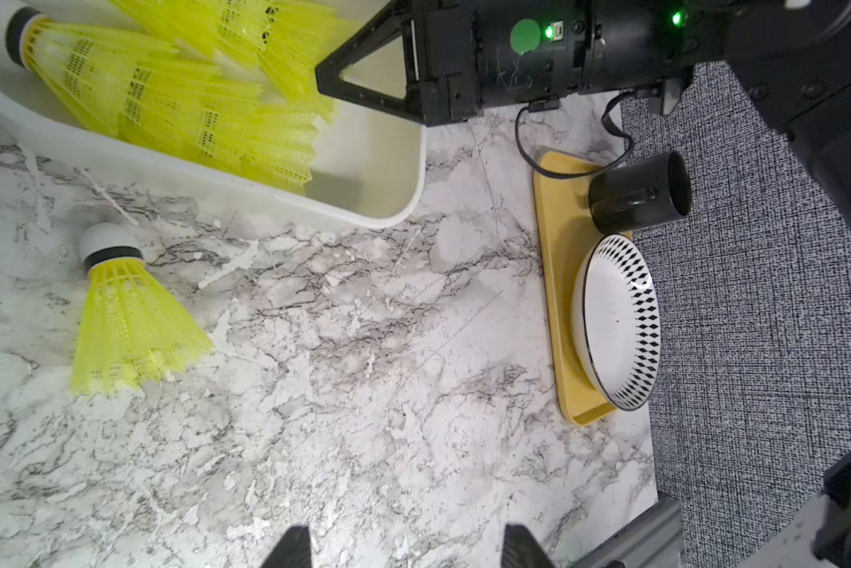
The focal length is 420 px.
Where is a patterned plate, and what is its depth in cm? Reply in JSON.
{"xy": [614, 318], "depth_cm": 56.1}
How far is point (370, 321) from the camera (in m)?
0.34
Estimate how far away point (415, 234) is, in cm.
37.6
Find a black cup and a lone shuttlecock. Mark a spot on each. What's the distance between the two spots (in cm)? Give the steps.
Black cup: pixel (634, 198), depth ≈ 52.2 cm
Lone shuttlecock: pixel (128, 318), depth ≈ 20.7 cm
Difference in the image plane ≈ 44.3 cm
Depth difference = 52.2 − 20.7 = 31.5 cm
Total distance = √(difference in the image plane² + depth difference²) = √(44.3² + 31.5²) = 54.4 cm
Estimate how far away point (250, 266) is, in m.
0.28
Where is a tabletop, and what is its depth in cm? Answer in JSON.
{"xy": [370, 410], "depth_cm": 33.0}
